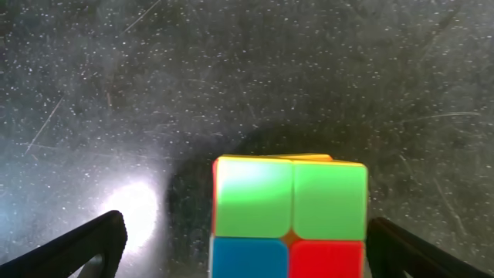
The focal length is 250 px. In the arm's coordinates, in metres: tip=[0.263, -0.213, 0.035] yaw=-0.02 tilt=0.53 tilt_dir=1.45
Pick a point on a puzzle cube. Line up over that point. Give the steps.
Puzzle cube: at (289, 204)
Spot straight below the gripper: (246, 219)
Error right in the image ≈ 0.012 m
Error up in the image ≈ 0.011 m
Image right, in the arm's axes = (cos(yaw), sin(yaw)) = (cos(-0.02), sin(-0.02)) = (1.000, -0.020)
Image up, in the arm's axes = (-sin(yaw), cos(yaw)) = (0.020, 1.000)
Move = error right × image right + error up × image up = 0.012 × (1.000, -0.020) + 0.011 × (0.020, 1.000) = (0.012, 0.011) m
New position = tip + move = (0.263, -0.213) + (0.012, 0.011) = (0.275, -0.202) m
Distance to move = √(0.012² + 0.011²) = 0.016 m
Lined up to begin with (within 0.02 m)? 0.016 < 0.02, so yes
